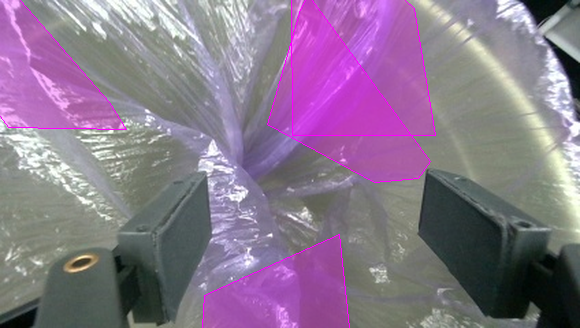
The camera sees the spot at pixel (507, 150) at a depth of 0.112 metres.
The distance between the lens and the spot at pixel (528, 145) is 0.105 metres.
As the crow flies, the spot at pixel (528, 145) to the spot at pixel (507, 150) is 0.007 metres.
